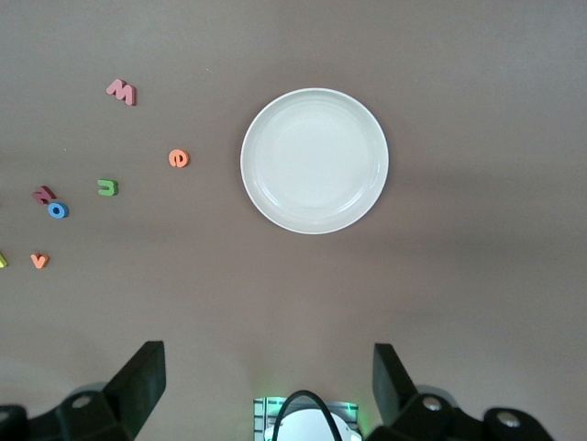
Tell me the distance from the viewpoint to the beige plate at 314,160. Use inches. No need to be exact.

It's about 20 inches away.

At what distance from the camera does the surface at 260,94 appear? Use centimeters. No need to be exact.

47 centimeters, roughly.

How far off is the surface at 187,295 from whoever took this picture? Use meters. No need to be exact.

That's 0.59 meters.

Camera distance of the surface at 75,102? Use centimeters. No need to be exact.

48 centimeters from the camera.

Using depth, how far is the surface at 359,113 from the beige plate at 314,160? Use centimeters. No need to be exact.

~9 centimeters

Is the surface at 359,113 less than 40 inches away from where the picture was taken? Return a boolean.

True

